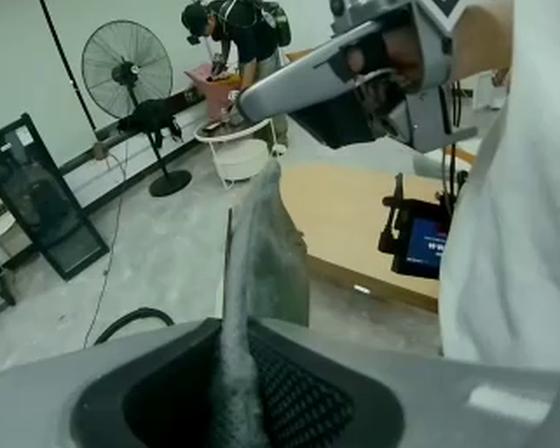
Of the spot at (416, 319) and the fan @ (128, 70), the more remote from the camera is the fan @ (128, 70).
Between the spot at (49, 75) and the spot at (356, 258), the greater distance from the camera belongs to the spot at (49, 75).
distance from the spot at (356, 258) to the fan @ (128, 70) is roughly 2.1 m
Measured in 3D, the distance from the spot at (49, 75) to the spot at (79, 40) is 0.5 m.
